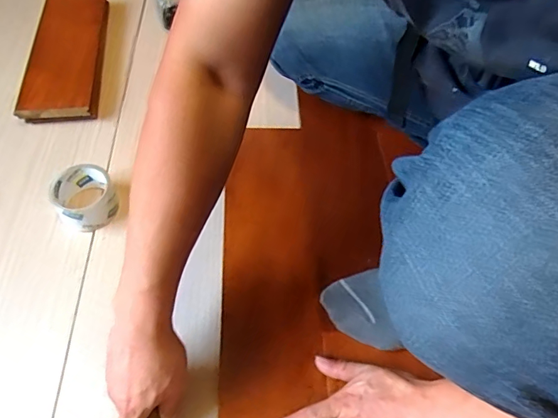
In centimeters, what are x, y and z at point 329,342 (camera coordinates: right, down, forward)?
(6.0, 16.3, 55.2)

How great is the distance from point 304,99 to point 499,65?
592mm

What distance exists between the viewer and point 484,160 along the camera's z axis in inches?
6.37

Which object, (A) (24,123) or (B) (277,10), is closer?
(B) (277,10)

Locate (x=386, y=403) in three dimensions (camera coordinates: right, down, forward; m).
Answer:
(0.108, 0.199, 0.466)

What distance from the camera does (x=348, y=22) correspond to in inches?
26.40

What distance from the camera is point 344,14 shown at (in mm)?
675

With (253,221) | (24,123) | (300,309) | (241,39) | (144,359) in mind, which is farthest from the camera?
(24,123)

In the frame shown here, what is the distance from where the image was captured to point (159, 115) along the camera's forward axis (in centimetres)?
39.2

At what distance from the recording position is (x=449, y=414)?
0.43m

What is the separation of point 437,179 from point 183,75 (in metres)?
0.27

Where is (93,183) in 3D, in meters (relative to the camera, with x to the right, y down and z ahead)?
(-0.294, -0.040, 0.680)

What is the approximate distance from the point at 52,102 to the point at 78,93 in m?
0.05

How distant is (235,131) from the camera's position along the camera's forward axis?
1.426 feet

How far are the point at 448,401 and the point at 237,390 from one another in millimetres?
219

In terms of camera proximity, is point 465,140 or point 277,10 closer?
point 465,140

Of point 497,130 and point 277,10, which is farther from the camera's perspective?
point 277,10

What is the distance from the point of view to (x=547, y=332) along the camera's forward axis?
15.7cm

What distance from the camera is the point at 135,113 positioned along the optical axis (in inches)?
31.71

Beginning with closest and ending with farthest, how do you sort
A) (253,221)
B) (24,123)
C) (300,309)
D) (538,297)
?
(538,297)
(300,309)
(253,221)
(24,123)

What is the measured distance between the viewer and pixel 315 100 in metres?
0.81

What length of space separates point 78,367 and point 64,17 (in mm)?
747

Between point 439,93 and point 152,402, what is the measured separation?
0.40 m
